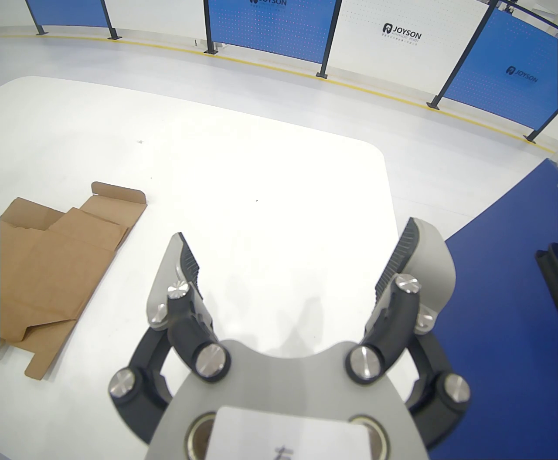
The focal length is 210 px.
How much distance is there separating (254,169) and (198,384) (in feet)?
1.149

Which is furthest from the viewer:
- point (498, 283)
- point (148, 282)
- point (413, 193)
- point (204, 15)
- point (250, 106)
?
point (204, 15)

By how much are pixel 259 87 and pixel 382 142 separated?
148.0 cm

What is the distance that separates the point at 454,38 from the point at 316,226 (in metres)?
3.188

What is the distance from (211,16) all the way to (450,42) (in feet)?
9.257

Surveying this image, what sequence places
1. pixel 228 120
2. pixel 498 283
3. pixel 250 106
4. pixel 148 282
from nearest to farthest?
1. pixel 148 282
2. pixel 498 283
3. pixel 228 120
4. pixel 250 106

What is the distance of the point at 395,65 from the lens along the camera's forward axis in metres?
2.488

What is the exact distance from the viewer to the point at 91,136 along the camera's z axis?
366 mm

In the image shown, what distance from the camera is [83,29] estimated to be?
103.94 inches

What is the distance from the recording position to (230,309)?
0.750 ft

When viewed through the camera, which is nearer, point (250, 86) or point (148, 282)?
point (148, 282)

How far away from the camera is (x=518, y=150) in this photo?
235.4cm

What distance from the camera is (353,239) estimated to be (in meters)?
0.314

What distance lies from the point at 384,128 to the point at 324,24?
1.457 meters

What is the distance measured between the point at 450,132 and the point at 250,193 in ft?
9.793

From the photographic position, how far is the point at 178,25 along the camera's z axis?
2579 millimetres

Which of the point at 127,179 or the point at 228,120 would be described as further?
the point at 228,120

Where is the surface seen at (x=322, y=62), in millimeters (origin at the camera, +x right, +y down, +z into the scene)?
(482, -2021, 2662)

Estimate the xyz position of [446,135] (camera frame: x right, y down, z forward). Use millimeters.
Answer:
(1811, -925, 2299)

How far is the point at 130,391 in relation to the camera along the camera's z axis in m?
0.056

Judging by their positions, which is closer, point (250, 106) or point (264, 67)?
point (250, 106)

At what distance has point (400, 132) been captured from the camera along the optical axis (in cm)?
217.6

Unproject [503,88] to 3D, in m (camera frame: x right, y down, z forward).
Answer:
(2.587, -1.536, 2.289)
